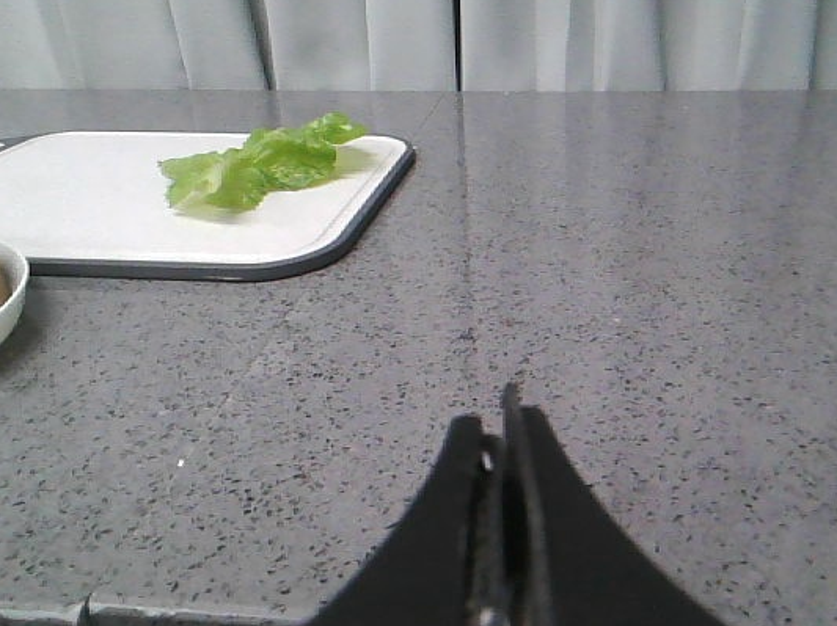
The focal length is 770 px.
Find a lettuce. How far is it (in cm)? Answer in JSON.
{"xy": [256, 162], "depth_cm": 50.2}
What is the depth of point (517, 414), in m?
0.113
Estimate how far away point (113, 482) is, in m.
0.252
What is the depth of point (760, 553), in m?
0.219
